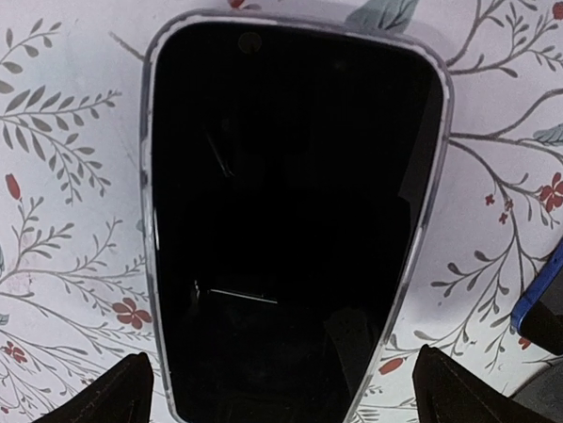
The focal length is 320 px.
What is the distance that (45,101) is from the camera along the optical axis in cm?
7.6

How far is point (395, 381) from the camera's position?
0.12 meters

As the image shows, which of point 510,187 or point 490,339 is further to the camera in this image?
point 490,339

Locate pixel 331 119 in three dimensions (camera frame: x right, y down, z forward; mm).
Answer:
(12, -21, 72)

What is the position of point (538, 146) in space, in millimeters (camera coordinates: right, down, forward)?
(90, -22, 86)

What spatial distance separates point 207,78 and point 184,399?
4.37 inches

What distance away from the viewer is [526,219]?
0.10 meters

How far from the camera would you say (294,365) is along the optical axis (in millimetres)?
101

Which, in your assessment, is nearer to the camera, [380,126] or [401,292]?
[380,126]

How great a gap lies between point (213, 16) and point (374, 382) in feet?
0.46

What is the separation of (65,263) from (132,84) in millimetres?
66

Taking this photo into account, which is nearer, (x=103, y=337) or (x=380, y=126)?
(x=380, y=126)

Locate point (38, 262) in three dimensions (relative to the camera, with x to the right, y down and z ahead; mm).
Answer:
(-90, 19, 94)

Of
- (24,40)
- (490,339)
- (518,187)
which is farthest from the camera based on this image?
(490,339)

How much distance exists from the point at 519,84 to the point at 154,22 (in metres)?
0.11

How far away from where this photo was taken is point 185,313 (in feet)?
0.29

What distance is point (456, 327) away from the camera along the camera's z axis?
11.0cm

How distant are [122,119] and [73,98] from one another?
0.060 feet

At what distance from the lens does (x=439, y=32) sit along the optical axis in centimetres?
7.4

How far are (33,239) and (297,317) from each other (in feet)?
0.32

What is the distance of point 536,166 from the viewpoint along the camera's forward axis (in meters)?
0.09

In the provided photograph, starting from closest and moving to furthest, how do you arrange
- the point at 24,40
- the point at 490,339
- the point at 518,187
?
the point at 24,40 → the point at 518,187 → the point at 490,339

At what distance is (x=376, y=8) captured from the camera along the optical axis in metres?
0.07
